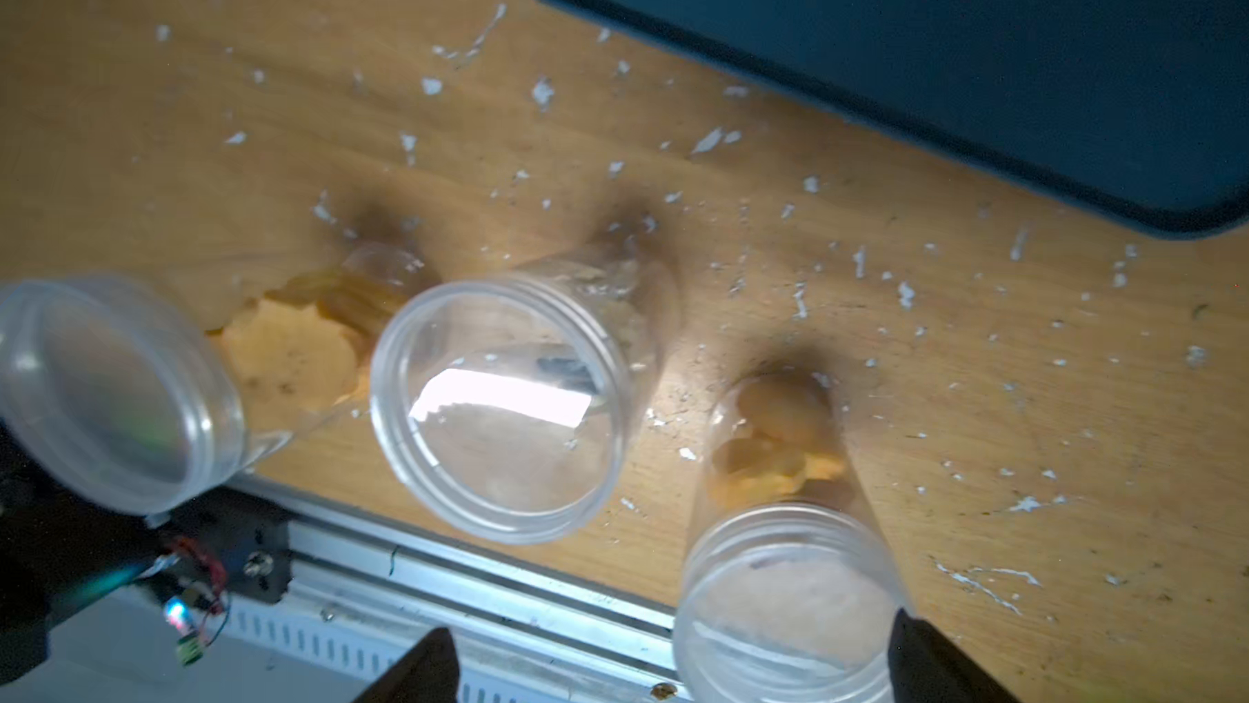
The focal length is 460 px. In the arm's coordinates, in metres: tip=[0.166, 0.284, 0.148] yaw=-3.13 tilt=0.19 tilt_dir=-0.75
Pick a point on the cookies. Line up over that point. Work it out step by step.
Cookies: pixel (770, 440)
Where the gripper would land: (714, 397)
Error right in the picture ≈ 0.024 m
Error up in the picture ≈ 0.008 m (measured in the arm's xy plane; from this camera angle, the point appears below the landing spot)
Picture right, in the arm's axes = (cos(yaw), sin(yaw)) = (cos(-3.13), sin(-3.13)) = (-1.000, -0.012)
Picture up, in the arm's axes = (-sin(yaw), cos(yaw)) = (0.012, -1.000)
Move = error right × picture right + error up × picture up = 0.024 × (-1.000, -0.012) + 0.008 × (0.012, -1.000) = (-0.024, -0.008) m
Goal = tip + move = (0.166, 0.284) + (-0.024, -0.008) = (0.142, 0.276) m
Length of the move = √((-0.024)² + (-0.008)²) = 0.025 m
Lined up to begin with (within 0.02 m)? 0.025 ≥ 0.02, so no
